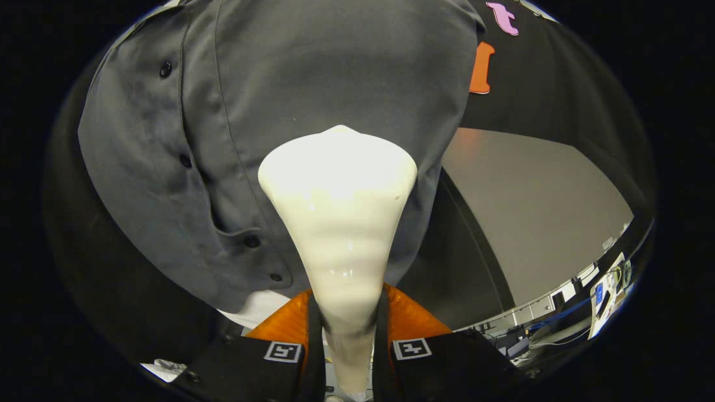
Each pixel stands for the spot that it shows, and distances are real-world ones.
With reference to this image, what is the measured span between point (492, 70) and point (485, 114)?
0.889ft

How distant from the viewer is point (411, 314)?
101 millimetres

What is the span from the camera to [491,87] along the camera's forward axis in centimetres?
66.4

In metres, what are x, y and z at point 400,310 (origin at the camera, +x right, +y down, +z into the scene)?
(0.026, 0.075, 0.107)

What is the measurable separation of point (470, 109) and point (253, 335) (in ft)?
3.458

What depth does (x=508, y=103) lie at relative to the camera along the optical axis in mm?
700

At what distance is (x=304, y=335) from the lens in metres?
0.082

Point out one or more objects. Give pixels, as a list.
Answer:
- dark grey button-up shirt (291,91)
- white garment steamer (337,221)
- black booth wall (550,91)
- button placket (188,162)

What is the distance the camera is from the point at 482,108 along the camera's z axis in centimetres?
74.8

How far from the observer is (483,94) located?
700 mm

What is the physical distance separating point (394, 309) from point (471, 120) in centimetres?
99.9

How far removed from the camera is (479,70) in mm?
610

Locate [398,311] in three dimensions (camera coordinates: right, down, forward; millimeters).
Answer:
(25, 76, 106)

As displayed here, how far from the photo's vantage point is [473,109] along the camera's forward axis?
2.486 feet
